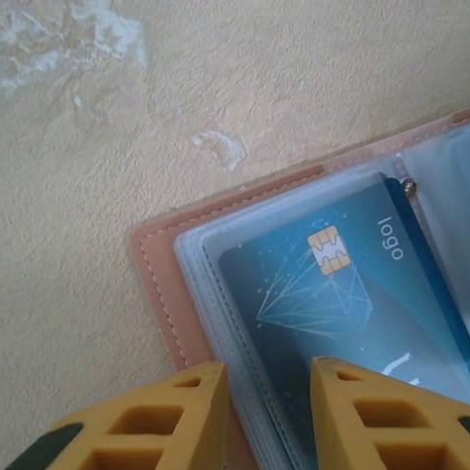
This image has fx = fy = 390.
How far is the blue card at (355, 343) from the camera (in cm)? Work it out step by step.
Actual size ≈ 5.4 cm
Edges: (269, 382), (452, 300)
Size in pixels = √((452 − 269)² + (382 − 300)²) = 201 px
Distance from the camera = focal length × actual size / size in pixels = 390 × 5.4 / 201 = 10.5 cm
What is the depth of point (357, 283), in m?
0.10
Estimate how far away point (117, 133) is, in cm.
10.5
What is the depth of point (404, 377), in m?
0.10
